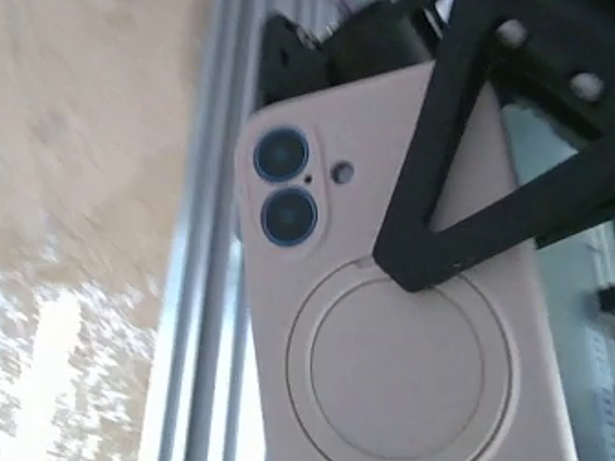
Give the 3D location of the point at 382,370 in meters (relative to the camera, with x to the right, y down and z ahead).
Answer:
(0.018, 0.034, 0.179)

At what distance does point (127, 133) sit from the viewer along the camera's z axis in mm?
422

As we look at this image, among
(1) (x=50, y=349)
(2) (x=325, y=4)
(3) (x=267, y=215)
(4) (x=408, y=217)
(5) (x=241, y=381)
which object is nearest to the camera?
(4) (x=408, y=217)

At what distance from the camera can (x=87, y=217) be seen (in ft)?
1.260

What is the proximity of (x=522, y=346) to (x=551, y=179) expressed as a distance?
1.56 inches

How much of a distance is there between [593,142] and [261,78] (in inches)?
15.71

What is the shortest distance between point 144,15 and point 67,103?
0.334 feet

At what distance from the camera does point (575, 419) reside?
681 millimetres

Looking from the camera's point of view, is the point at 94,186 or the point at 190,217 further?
the point at 190,217

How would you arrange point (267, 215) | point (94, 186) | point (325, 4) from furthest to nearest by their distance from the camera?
point (325, 4) → point (94, 186) → point (267, 215)

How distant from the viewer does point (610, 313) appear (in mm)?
806

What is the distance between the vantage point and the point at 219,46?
0.508 metres

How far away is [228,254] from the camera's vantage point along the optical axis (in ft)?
1.474

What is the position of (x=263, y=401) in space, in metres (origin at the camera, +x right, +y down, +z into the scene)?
(-0.012, 0.044, 0.190)

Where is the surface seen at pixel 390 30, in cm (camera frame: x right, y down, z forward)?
(4.8, -11.7, 41.5)

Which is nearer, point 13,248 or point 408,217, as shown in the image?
point 408,217

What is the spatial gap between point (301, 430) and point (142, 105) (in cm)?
30.0

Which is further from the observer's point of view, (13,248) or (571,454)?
(13,248)

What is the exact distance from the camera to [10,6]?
39.3cm

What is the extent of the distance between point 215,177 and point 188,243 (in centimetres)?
5.5

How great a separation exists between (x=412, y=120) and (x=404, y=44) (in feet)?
0.795

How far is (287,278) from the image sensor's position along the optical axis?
7.56 inches

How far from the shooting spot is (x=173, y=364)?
393 millimetres
